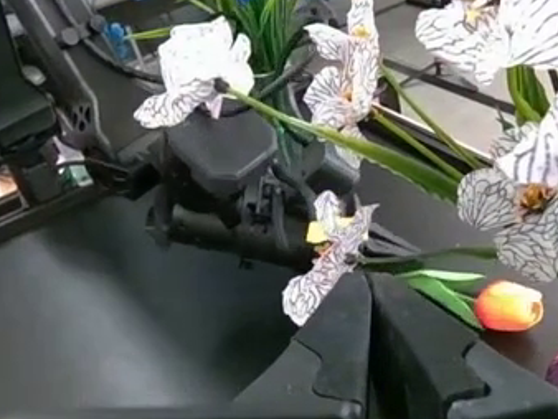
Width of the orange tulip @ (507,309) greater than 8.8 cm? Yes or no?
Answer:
no
